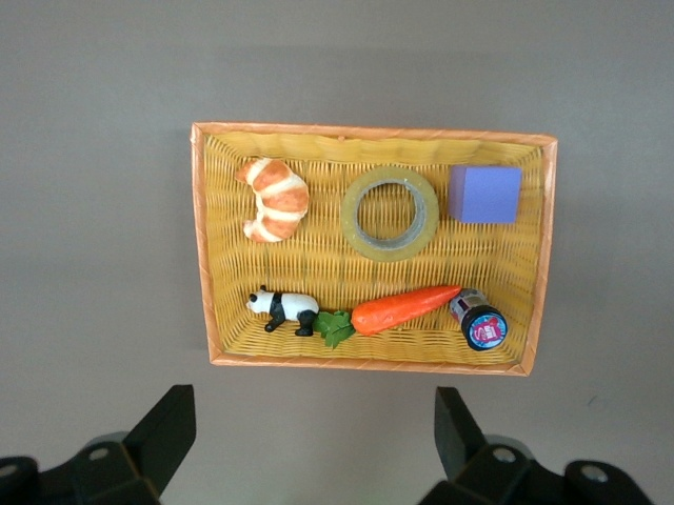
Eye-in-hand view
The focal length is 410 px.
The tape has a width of 11.1 cm.
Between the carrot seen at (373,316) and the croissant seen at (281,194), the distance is 18.6 cm.
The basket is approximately 27.7 cm in width.
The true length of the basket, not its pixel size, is 39.8 cm.
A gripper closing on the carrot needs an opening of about 3.3 cm.
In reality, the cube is 7.4 cm wide.
